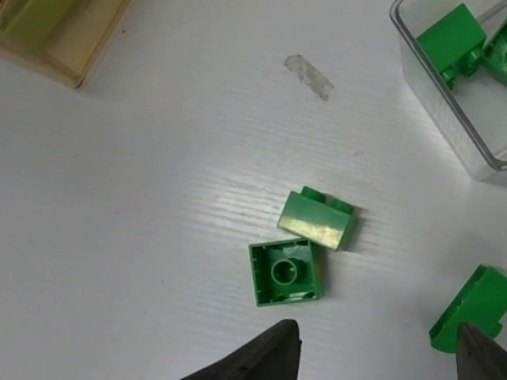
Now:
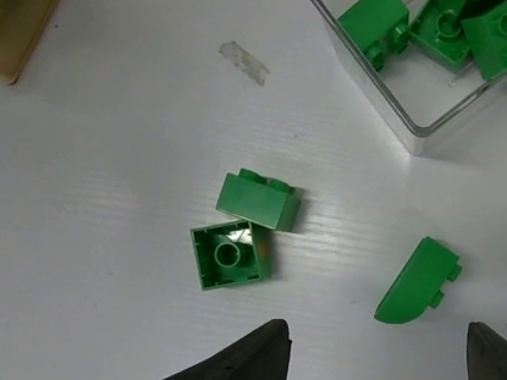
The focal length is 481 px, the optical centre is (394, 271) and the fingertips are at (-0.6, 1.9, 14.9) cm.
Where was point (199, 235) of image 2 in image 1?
[257, 251]
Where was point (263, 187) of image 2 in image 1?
[325, 207]
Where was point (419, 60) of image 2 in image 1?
[488, 84]
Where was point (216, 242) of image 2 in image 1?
[274, 259]
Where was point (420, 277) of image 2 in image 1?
[478, 307]
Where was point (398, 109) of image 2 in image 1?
[475, 137]
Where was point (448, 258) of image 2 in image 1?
out of view
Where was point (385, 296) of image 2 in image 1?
[438, 322]
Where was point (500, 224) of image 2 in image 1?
out of view
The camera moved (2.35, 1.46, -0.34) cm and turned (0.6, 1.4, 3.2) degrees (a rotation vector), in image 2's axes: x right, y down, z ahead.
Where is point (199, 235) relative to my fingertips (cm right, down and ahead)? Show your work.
In image 1: (257, 251)
Lens distortion: small
Corrected for the turn = (257, 251) rotated by (-0.6, -1.4, -3.2) degrees = (243, 264)
Disparity in x = 243 - 199 = 44 px
Pixels from centre = 243 - 394 = -151 px
Depth = (focal length * move right - pixels from centre * move ahead) / disparity = (481 * 2.35 - (-151) * (-0.34)) / 44 = (1130.35 - 51.34) / 44 = 1079.01 / 44 = 24.5 cm
Right of the camera = (x - centre x) * depth / focal length = (199 - 394) * 24.5 / 481 = -9.9 cm
Down from the camera = (y - centre y) * depth / focal length = (235 - 271) * 24.5 / 481 = -1.8 cm
From the fingertips = (right, down, depth) - fingertips = (-9.9, -1.8, 24.5) - (-0.6, 1.9, 14.9) = (-9.3, -3.7, 9.6) cm
Would closing now pinch that exact spot? no
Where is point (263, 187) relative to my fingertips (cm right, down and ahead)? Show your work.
In image 1: (325, 207)
Lens distortion: small
Corrected for the turn = (325, 207) rotated by (-0.6, -1.4, -3.2) degrees = (310, 216)
Disparity in x = 310 - 263 = 47 px
Pixels from centre = 310 - 394 = -84 px
Depth = (focal length * move right - pixels from centre * move ahead) / disparity = (481 * 2.35 - (-84) * (-0.34)) / 47 = (1130.35 - 28.56) / 47 = 1101.79 / 47 = 23.4 cm
Right of the camera = (x - centre x) * depth / focal length = (263 - 394) * 23.4 / 481 = -6.4 cm
Down from the camera = (y - centre y) * depth / focal length = (187 - 271) * 23.4 / 481 = -4.1 cm
From the fingertips = (right, down, depth) - fingertips = (-6.4, -4.1, 23.4) - (-0.6, 1.9, 14.9) = (-5.8, -6.0, 8.5) cm
Would closing now pinch that exact spot? no
